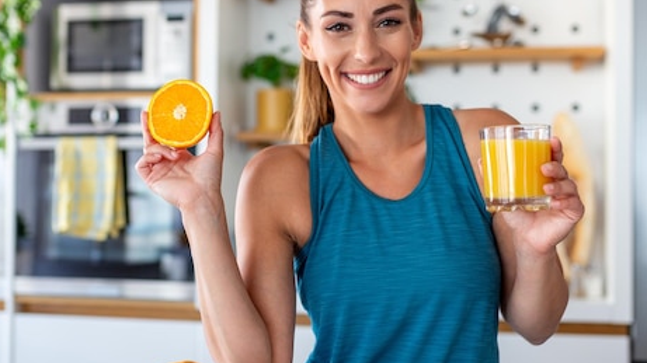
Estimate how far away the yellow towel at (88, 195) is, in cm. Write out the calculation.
Edge pixels: (90, 137), (90, 240)
True size ≈ 37.2 cm
Size in pixels = 240 − 137 = 103 px
Focal length ≈ 790 px
Depth = focal length × true size / size in pixels = 790 × 37.2 / 103 = 285.3 cm
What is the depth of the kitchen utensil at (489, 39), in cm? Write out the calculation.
Edge pixels: (472, 36), (511, 36)
True size ≈ 14.0 cm
Size in pixels = 511 − 472 = 39 px
Depth = focal length × true size / size in pixels = 790 × 14.0 / 39 = 283.6 cm
